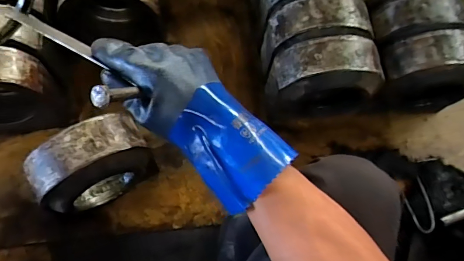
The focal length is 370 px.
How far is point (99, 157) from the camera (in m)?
0.67
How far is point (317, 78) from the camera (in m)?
0.75
